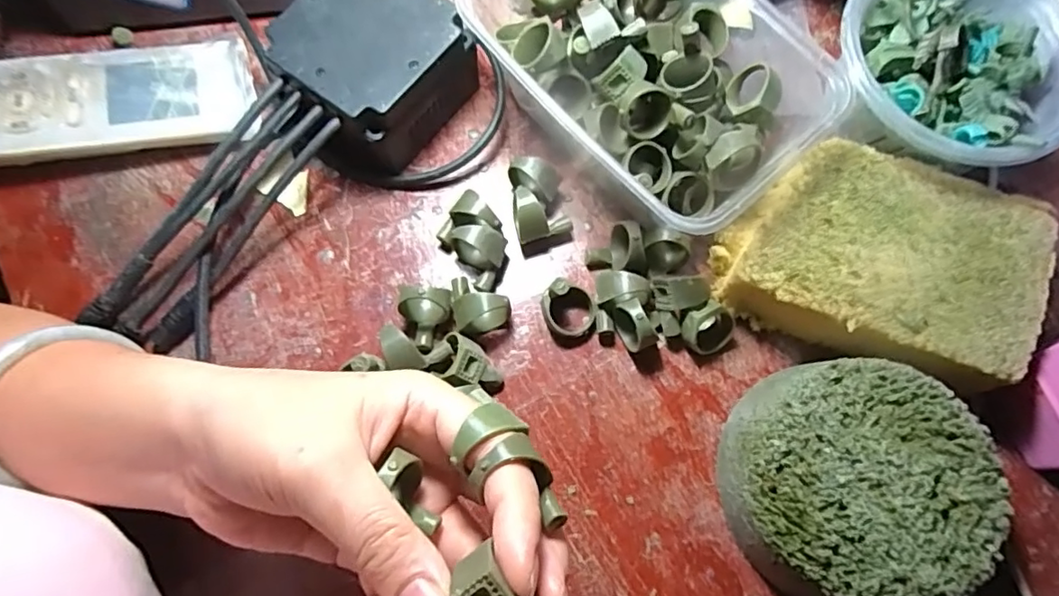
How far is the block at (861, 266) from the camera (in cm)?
28.3
